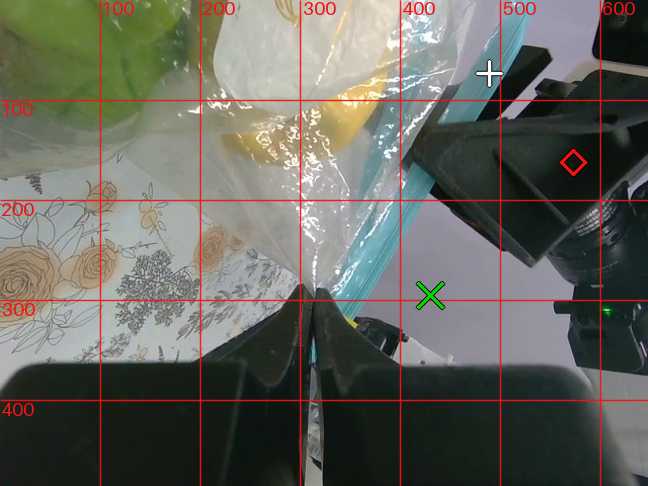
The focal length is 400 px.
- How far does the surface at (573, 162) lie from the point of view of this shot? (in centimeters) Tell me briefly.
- About 16.8 cm.
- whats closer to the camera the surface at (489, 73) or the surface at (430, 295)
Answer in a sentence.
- I'd say the surface at (489, 73).
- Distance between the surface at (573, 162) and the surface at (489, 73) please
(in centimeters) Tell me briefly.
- Around 5.3 cm.
